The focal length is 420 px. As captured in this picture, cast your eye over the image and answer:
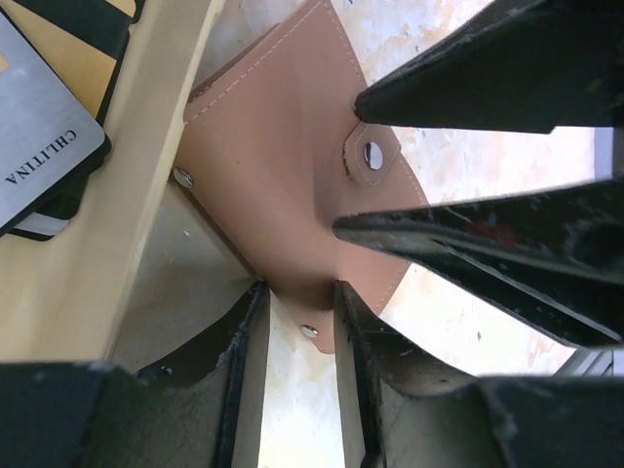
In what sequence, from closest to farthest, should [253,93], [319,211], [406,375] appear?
[406,375], [253,93], [319,211]

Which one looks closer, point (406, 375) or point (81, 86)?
point (406, 375)

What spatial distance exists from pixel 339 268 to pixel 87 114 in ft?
0.29

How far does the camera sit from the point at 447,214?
97 mm

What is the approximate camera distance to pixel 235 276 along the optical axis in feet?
0.48

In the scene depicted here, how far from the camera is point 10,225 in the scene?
0.295 ft

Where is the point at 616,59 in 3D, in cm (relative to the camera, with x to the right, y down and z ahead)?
(7.7, -4.4, 10.7)

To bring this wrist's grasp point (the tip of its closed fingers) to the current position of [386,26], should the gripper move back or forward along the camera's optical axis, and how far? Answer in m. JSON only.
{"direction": "forward", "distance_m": 0.051}

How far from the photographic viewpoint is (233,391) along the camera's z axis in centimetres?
7.4

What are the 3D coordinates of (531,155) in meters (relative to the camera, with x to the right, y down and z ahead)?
(0.172, -0.061, 0.333)

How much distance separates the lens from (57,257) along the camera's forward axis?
0.10 m

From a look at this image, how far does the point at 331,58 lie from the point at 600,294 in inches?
3.95

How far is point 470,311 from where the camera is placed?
27.0 cm

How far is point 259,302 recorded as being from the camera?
12.0 cm

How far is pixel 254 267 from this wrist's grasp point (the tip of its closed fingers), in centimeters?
1.8

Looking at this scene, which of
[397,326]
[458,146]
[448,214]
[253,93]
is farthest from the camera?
[458,146]

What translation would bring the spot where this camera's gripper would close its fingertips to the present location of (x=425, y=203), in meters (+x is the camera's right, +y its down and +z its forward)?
(0.052, -0.032, 0.027)

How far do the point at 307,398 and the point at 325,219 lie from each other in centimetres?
7.9

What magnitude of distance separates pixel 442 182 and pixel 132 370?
18.6cm

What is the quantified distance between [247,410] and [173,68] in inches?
3.01

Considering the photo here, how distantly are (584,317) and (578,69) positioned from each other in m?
0.06

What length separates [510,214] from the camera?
8.6 cm

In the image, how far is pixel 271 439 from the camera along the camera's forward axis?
0.525 ft

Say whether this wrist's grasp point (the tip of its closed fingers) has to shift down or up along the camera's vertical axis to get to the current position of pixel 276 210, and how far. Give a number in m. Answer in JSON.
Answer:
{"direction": "up", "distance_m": 0.027}

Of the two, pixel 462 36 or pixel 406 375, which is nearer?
pixel 406 375

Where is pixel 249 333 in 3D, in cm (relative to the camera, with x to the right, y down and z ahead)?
(-1.4, 2.3, 9.5)
